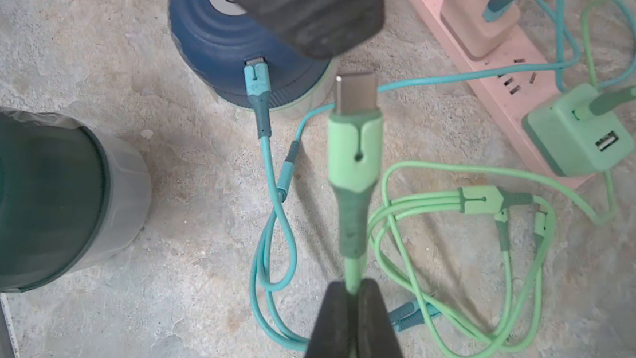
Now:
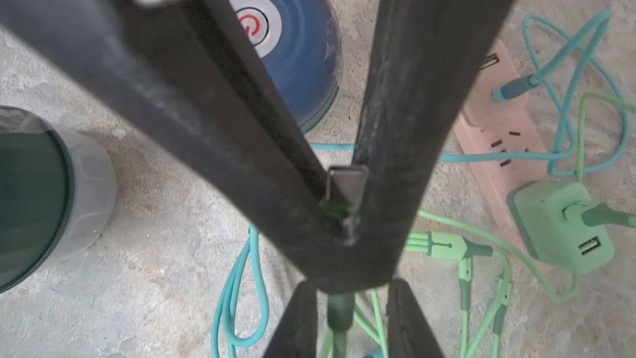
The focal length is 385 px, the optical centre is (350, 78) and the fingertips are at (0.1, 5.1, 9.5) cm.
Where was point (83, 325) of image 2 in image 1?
[138, 313]
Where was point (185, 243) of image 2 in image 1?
[221, 223]
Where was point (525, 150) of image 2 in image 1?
[526, 65]
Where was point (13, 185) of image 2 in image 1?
[52, 166]
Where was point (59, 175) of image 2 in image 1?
[94, 161]
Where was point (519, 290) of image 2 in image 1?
[555, 217]
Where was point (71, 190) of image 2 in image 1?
[108, 177]
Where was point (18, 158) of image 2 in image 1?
[54, 145]
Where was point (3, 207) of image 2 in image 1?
[46, 187]
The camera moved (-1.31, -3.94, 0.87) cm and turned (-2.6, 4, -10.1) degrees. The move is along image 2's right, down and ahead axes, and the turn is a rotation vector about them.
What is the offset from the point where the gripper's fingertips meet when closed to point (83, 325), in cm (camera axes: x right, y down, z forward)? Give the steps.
Same point in image 1: (138, 313)
Lens distortion: small
Corrected for the turn = (138, 313) rotated by (2.6, -4, 10.1) degrees = (69, 256)
Parallax in y = 256 - 325 = -69 px
Pixels from centre = 256 - 78 = 178 px
Depth = (focal length · move down - pixels from centre · move ahead) / parallax = (385 · (-3.94) - 178 · 0.87) / (-69) = (-1516.9 - 154.86) / (-69) = -1671.76 / (-69) = 24.2 cm
Right of the camera ≈ -16.7 cm
Down from the camera ≈ 14.4 cm
From the fingertips = (right, down, depth) - fingertips = (-16.7, 14.4, 24.2) - (0.1, 5.1, 9.5) = (-16.8, 9.3, 14.7) cm
Between the fingers? no
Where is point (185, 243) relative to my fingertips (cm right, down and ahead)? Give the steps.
Same point in image 1: (221, 223)
Lens distortion: small
Corrected for the turn = (221, 223) rotated by (2.6, -4, 10.1) degrees = (170, 180)
Parallax in y = 180 - 243 = -63 px
Pixels from centre = 180 - 78 = 102 px
Depth = (focal length · move down - pixels from centre · move ahead) / parallax = (385 · (-3.94) - 102 · 0.87) / (-63) = (-1516.9 - 88.74) / (-63) = -1605.64 / (-63) = 25.5 cm
Right of the camera ≈ -10.9 cm
Down from the camera ≈ 10.2 cm
From the fingertips = (right, down, depth) - fingertips = (-10.9, 10.2, 25.5) - (0.1, 5.1, 9.5) = (-11.0, 5.1, 16.0) cm
Between the fingers? no
